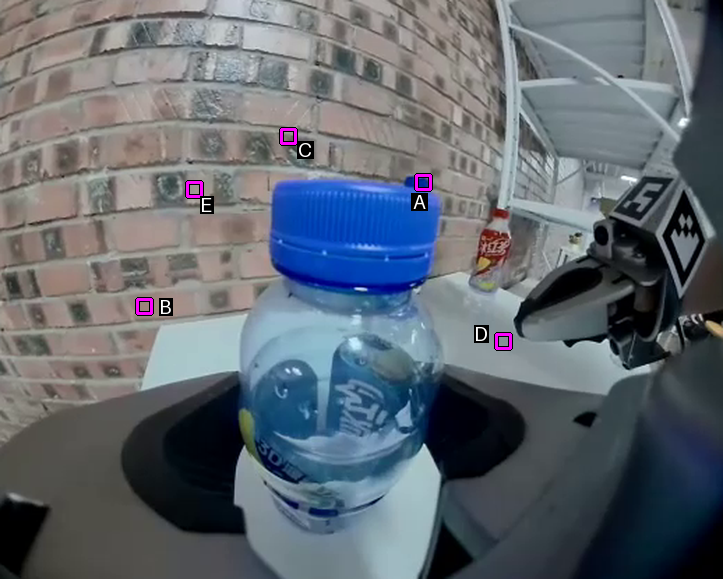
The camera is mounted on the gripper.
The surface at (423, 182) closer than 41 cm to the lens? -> Yes
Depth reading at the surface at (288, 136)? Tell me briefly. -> About 26 cm from the camera.
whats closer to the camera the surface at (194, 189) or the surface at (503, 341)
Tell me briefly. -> I'd say the surface at (194, 189).
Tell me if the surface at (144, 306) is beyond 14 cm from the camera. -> Yes
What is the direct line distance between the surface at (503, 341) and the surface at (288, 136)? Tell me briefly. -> That's roughly 52 cm.
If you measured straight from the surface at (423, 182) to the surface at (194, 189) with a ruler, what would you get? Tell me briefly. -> About 31 cm apart.
